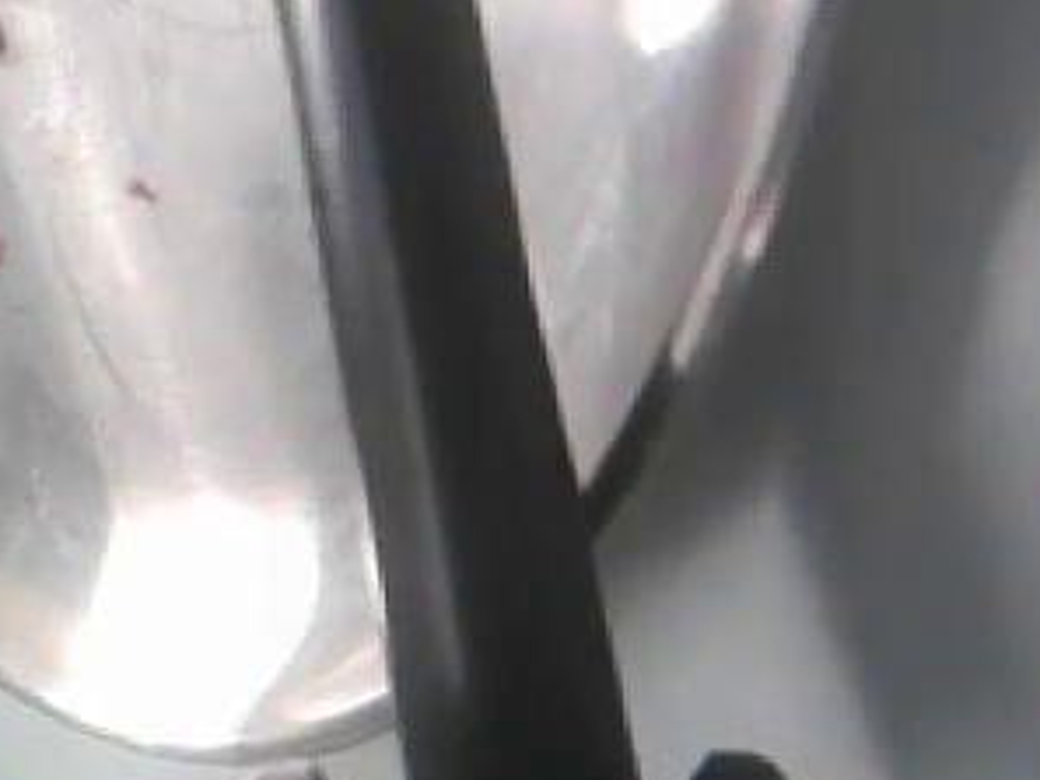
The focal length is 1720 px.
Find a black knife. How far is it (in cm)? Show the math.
Position in the image: (456, 543)
Opposite edges: (381, 549), (581, 514)
Apparent size = √((581 − 381)² + (549 − 514)²) = 203 px
Physical size ≈ 1.3 cm
Depth = focal length × physical size ÷ apparent size = 1720 × 1.3 ÷ 203 = 11.0 cm
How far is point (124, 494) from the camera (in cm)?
21.0
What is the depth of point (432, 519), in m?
0.11
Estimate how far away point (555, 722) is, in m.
0.11
